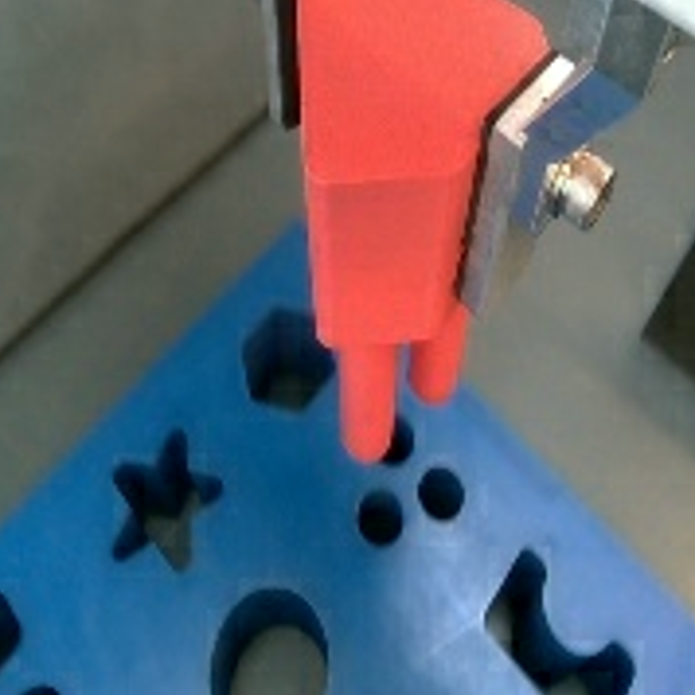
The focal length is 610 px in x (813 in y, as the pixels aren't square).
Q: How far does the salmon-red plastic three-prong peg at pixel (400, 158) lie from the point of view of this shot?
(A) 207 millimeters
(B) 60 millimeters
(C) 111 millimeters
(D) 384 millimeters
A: (C) 111 millimeters
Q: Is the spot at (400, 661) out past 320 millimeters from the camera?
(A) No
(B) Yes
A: (A) No
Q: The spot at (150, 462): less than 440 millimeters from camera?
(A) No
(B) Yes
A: (B) Yes
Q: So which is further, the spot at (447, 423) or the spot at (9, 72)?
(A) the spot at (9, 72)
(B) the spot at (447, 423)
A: (A) the spot at (9, 72)
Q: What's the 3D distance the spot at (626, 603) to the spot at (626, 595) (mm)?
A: 2 millimeters.
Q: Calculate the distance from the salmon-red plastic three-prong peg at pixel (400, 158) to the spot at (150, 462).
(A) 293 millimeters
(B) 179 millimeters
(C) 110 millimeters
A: (B) 179 millimeters
